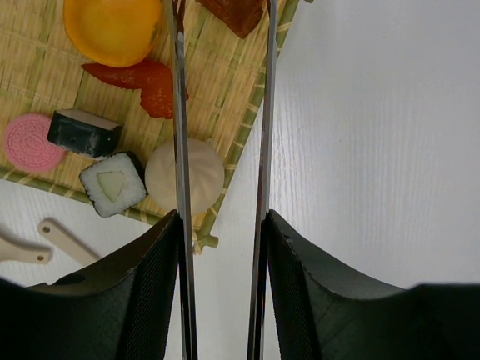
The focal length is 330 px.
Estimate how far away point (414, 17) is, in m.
0.259
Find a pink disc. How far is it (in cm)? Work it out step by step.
Location: (27, 147)
Edges: (19, 117), (42, 171)
Span in pixels = sqrt((42 - 19)^2 + (171 - 117)^2) = 59 px
Real span ≈ 4.3 cm
Distance = focal length * real span / span in pixels = 330 * 4.3 / 59 = 24.1 cm
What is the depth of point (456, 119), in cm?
28.3
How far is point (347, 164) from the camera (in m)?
0.285
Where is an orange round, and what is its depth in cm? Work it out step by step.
Location: (112, 7)
Edges: (63, 17), (161, 17)
Span in pixels = 161 - 63 = 98 px
Real span ≈ 6.4 cm
Distance = focal length * real span / span in pixels = 330 * 6.4 / 98 = 21.6 cm
